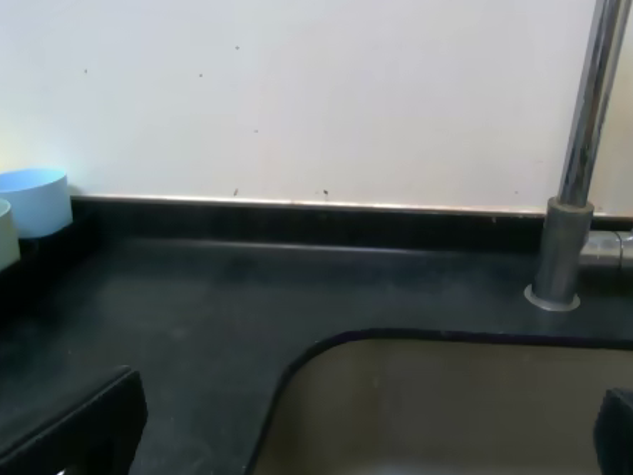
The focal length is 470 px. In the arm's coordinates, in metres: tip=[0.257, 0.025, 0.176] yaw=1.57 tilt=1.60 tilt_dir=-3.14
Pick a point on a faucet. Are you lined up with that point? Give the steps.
Faucet: pixel (576, 246)
Spot straight below the gripper: below the picture
Offset right in the picture ≈ 0.167 m
Offset up in the picture ≈ 0.287 m
Picture right, in the arm's axes = (cos(yaw), sin(yaw)) = (cos(1.57), sin(1.57)) = (0.001, 1.000)
Picture up, in the arm's axes = (-sin(yaw), cos(yaw)) = (-1.000, 0.001)
Move = offset right × picture right + offset up × picture up = 0.167 × (0.001, 1.000) + 0.287 × (-1.000, 0.001) = (-0.287, 0.167) m
New position = tip + move = (0.257, 0.025) + (-0.287, 0.167) = (-0.030, 0.192) m
Distance to move = √((-0.287)² + 0.167²) = 0.332 m
Lined up (within 0.02 m)? 0.332 ≥ 0.02, so no
